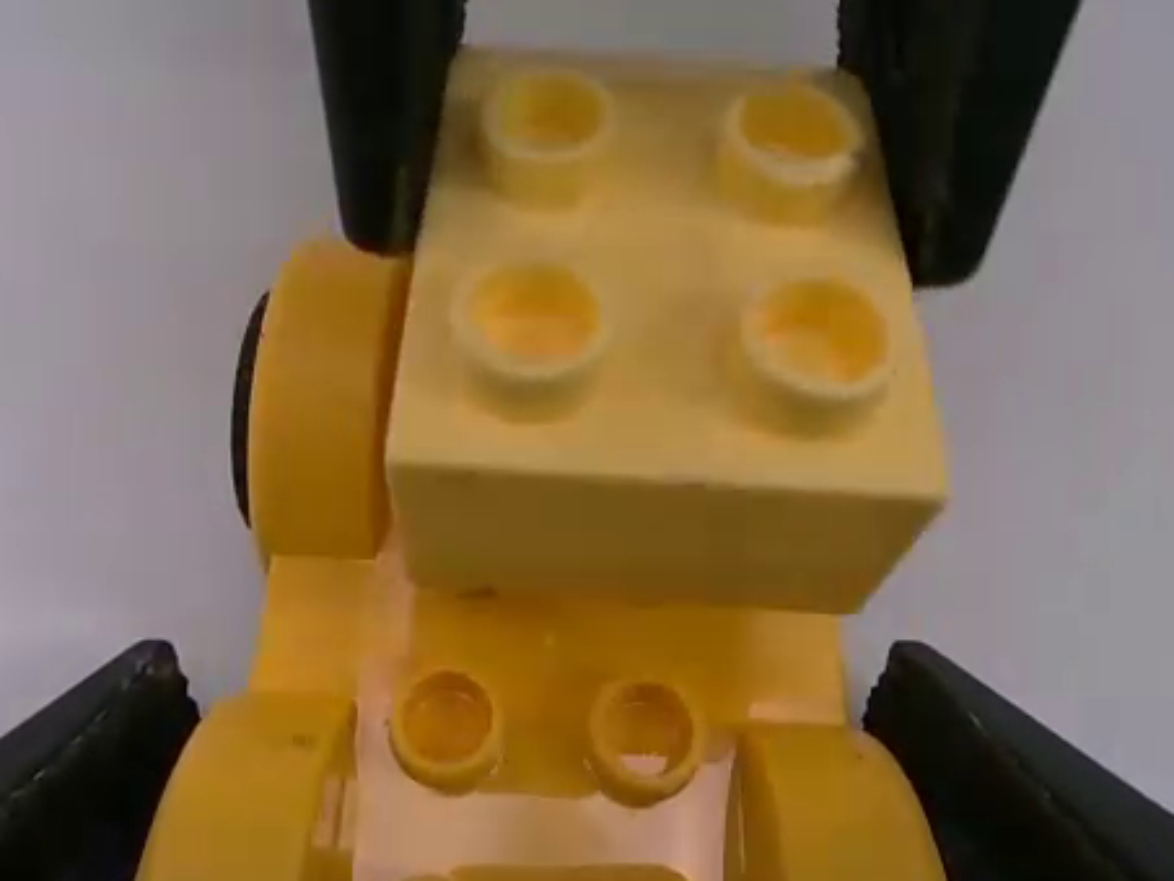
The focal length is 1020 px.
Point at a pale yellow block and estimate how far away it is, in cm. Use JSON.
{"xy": [667, 480], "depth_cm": 6.2}
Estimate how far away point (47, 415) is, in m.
0.122
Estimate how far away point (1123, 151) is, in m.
0.149
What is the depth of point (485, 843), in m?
0.079
